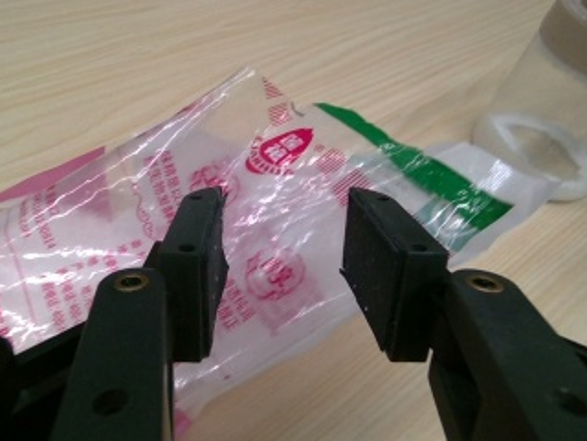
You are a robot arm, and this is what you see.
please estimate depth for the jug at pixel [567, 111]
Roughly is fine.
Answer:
~203 mm
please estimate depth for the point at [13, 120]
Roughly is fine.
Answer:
~233 mm
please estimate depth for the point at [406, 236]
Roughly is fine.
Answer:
~86 mm
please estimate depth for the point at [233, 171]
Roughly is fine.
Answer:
~153 mm
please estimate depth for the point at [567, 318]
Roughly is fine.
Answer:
~204 mm
